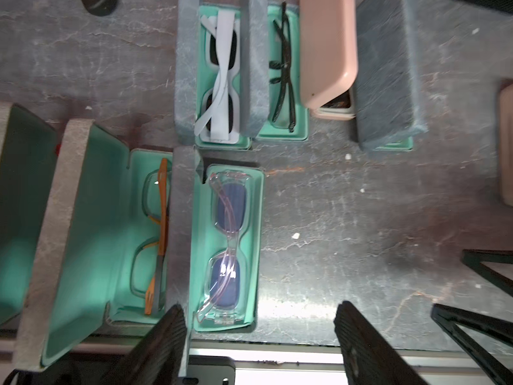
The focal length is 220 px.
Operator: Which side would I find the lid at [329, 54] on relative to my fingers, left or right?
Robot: right
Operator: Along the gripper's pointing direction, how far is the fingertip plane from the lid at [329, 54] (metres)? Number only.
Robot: 0.182
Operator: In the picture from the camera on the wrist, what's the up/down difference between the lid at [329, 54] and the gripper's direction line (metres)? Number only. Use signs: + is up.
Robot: 0.105
